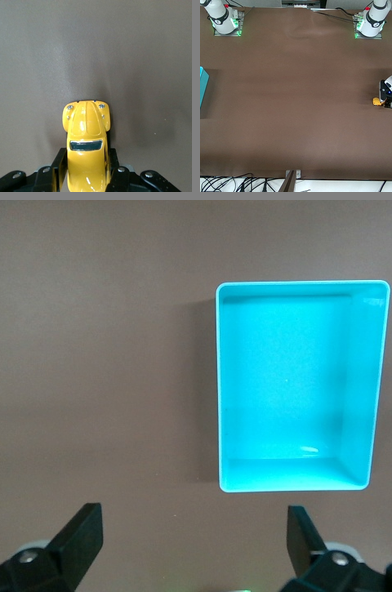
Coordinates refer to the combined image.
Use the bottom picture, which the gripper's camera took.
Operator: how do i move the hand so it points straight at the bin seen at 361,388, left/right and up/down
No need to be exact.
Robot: 24 centimetres right and 3 centimetres up
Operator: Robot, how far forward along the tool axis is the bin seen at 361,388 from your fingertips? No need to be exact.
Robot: 34 centimetres
